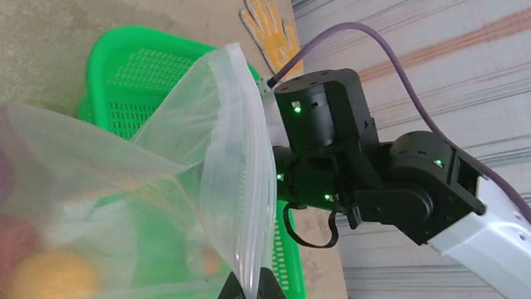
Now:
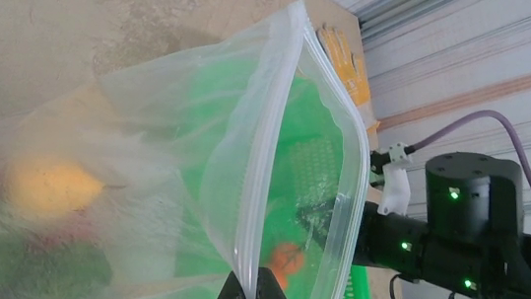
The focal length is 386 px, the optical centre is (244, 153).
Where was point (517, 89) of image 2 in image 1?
[440, 53]
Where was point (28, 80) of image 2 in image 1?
out of view
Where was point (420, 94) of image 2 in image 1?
[351, 60]
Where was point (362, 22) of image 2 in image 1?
out of view
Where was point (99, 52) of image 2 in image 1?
out of view
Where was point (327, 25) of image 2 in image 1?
out of view
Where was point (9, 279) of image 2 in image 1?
out of view
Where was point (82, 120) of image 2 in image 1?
out of view
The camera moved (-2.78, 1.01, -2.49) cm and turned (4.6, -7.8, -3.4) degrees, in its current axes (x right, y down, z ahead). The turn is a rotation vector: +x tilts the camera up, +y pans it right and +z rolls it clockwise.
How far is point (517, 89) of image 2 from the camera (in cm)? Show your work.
Same point in image 1: (440, 53)
Lens distortion: small
Without the rotation = (440, 53) rotated by (-4.6, 7.8, 3.4) degrees = (513, 93)
Shift in x = 513 − 517 = -4 px, too small to triangulate
Estimated depth ≈ 70.6 cm
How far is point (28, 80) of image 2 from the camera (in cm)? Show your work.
Same point in image 1: out of view, so can't triangulate
Estimated depth ≈ 36.7 cm
